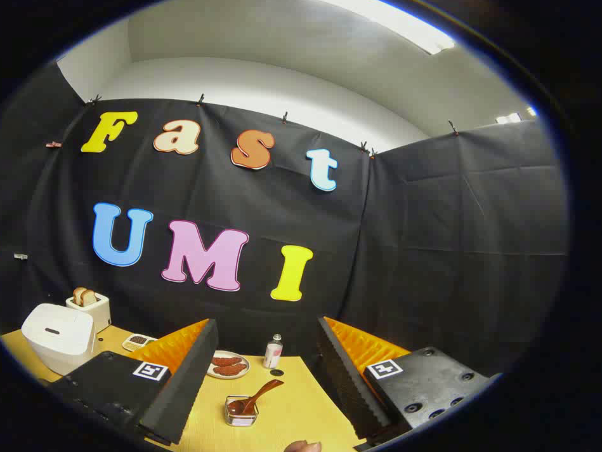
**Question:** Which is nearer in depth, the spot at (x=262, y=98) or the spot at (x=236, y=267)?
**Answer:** the spot at (x=236, y=267)

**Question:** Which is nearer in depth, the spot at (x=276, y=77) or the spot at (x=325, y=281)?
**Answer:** the spot at (x=325, y=281)

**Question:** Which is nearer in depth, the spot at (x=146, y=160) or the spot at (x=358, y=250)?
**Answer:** the spot at (x=146, y=160)

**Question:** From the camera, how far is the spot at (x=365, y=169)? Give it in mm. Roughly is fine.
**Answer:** approx. 1192 millimeters

